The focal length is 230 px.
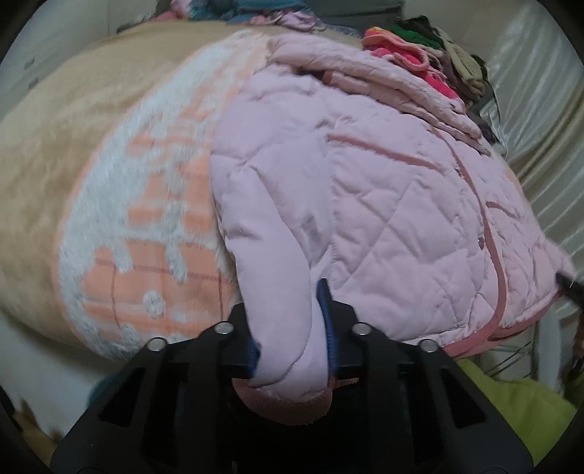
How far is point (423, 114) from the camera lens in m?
0.295

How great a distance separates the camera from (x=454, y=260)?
0.511 ft

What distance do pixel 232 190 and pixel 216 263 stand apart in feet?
0.173

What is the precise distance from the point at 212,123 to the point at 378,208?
16.9 cm

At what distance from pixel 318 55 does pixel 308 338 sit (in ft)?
1.117

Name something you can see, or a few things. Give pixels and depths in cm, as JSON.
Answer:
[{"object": "pink quilted jacket", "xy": [365, 204], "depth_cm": 15.2}]

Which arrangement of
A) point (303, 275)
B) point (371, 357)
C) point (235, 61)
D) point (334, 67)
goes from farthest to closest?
point (235, 61) > point (334, 67) > point (303, 275) > point (371, 357)

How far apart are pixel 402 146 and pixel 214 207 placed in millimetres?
196

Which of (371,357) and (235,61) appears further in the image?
(235,61)

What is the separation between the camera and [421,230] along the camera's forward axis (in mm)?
155

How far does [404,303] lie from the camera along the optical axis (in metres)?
0.130

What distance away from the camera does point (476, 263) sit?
0.169 m

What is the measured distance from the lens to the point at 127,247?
127 millimetres

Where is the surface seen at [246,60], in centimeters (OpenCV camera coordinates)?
(-8.9, -34.1, 34.2)

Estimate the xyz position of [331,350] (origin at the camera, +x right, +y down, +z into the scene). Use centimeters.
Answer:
(1.4, 4.1, 7.0)

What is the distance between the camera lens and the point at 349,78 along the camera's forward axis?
10.35 inches

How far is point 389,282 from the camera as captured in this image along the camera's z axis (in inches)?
5.23

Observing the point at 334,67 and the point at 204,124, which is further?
the point at 334,67
